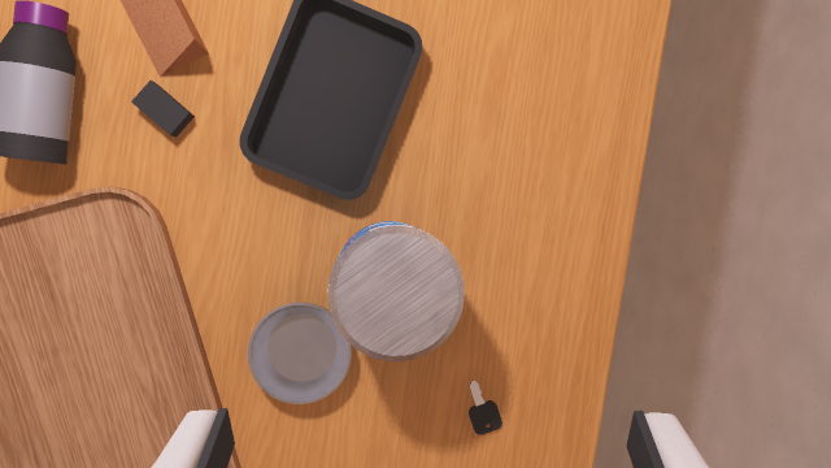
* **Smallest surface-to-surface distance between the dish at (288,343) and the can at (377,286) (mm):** 8
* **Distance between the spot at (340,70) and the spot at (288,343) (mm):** 191
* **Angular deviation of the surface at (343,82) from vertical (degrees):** 90
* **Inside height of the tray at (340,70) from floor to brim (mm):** 19
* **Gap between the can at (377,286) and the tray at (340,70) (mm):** 21
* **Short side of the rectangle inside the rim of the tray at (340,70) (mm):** 79
